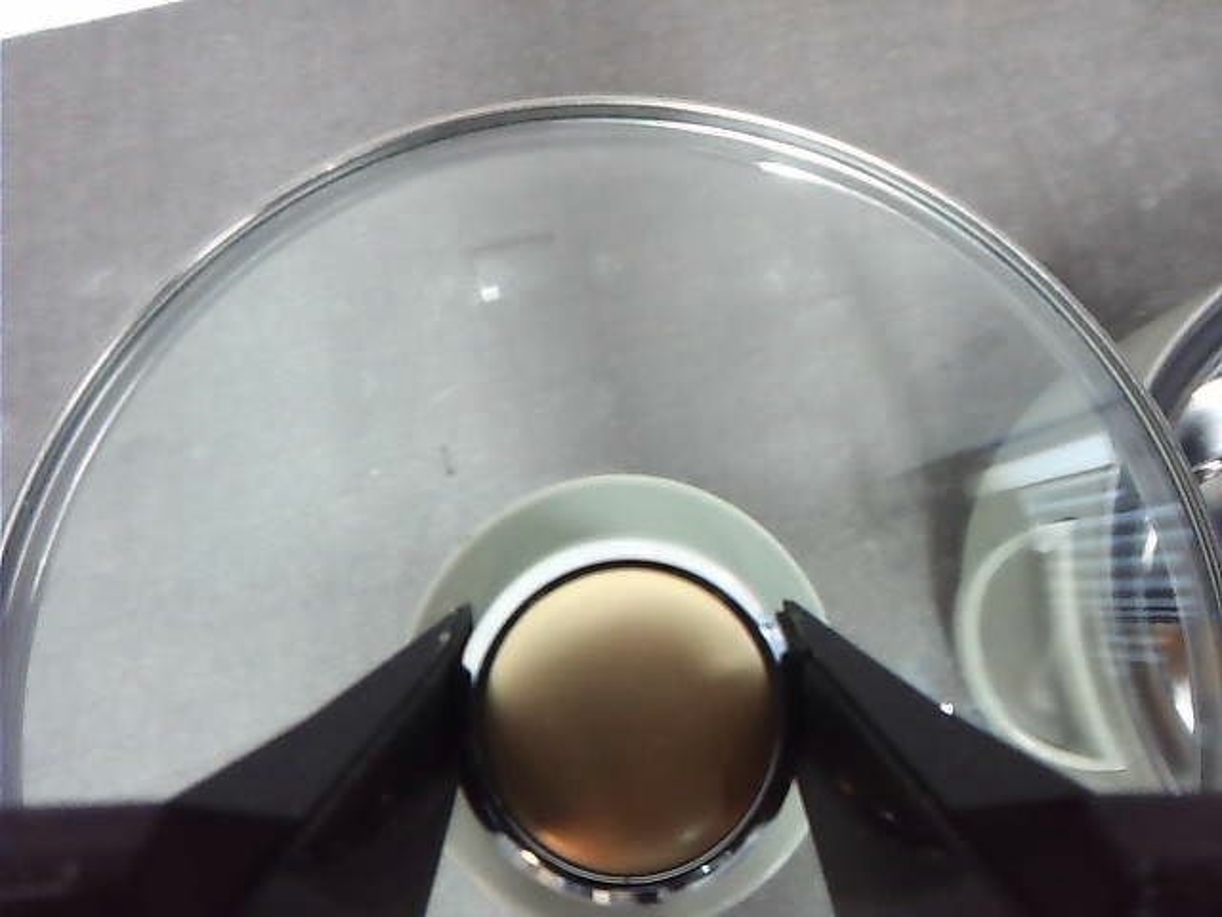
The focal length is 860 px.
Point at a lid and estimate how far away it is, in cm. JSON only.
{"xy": [520, 300], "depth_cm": 43.2}
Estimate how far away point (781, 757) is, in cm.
10.9
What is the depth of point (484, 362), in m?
0.43
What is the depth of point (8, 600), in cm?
15.4
